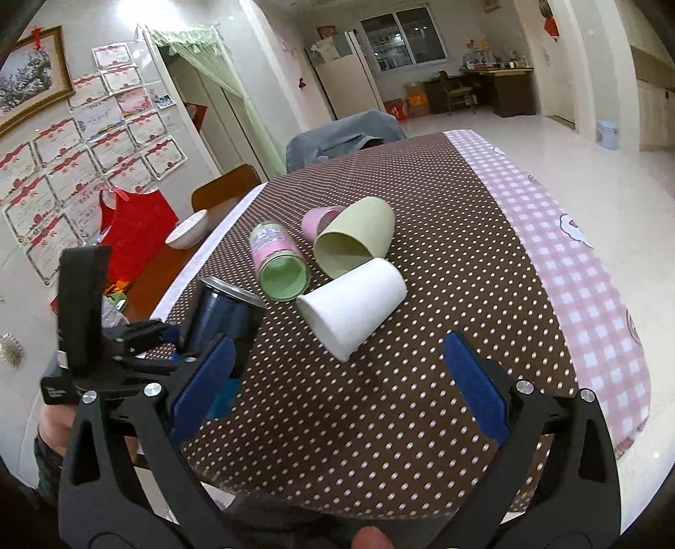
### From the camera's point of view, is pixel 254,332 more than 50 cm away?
nope

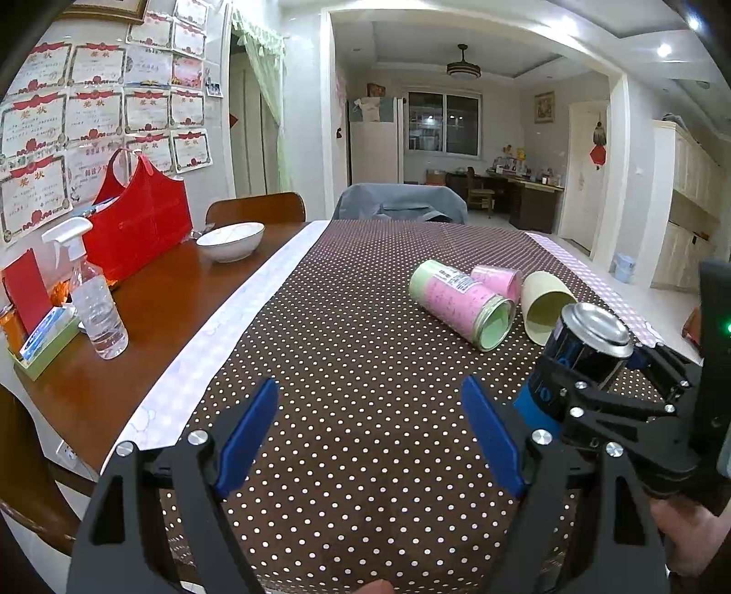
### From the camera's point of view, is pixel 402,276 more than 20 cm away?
yep

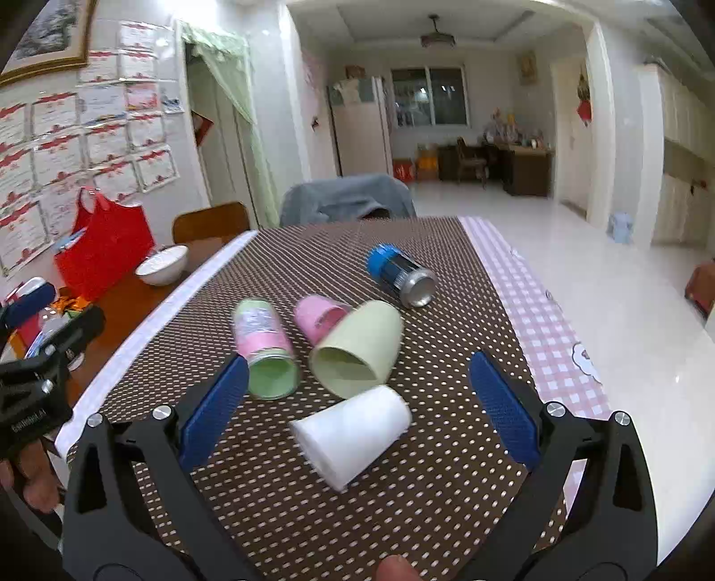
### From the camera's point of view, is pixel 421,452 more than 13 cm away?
yep

